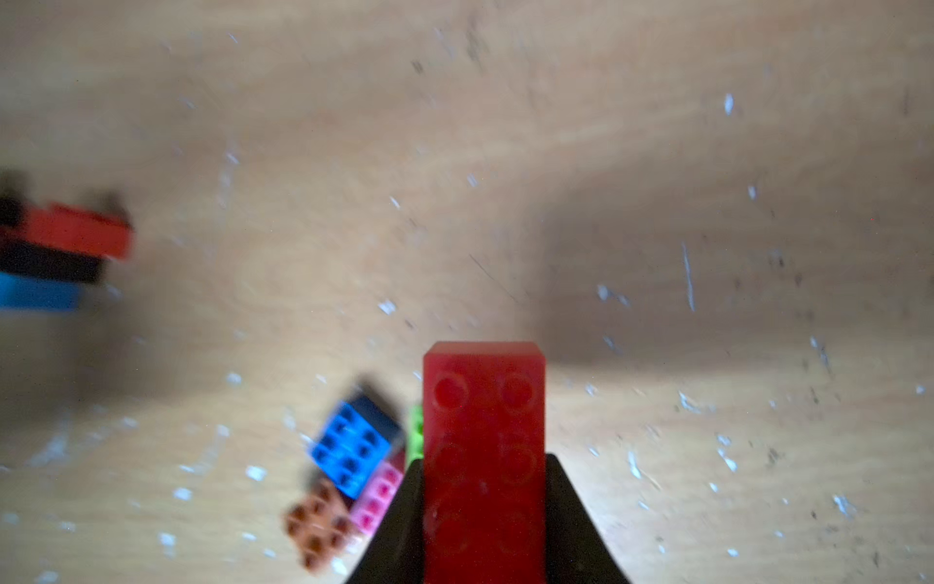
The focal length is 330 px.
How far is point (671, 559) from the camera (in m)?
0.154
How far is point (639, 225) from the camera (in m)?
0.172
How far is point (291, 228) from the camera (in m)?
0.202
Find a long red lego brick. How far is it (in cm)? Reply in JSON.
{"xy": [484, 380], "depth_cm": 7.7}
